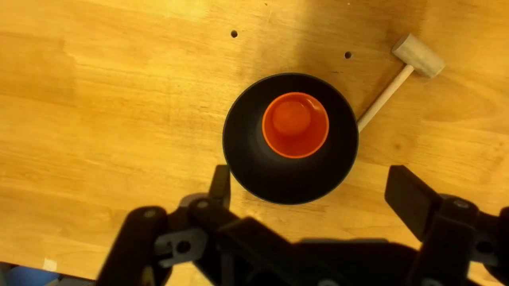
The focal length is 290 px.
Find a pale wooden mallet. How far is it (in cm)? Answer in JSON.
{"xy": [419, 55], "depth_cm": 36.9}
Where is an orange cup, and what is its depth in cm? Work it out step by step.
Position in the image: (292, 119)
Opposite edges: (262, 125), (329, 125)
Size in the image = 329 − 262 = 67 px
Real size ≈ 9.2 cm
Depth = focal length × real size / size in the image = 290 × 9.2 / 67 = 39.8 cm
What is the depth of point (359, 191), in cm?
44.9
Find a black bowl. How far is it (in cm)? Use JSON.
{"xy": [278, 179], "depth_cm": 43.0}
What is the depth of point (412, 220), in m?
0.134
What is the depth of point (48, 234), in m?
0.508
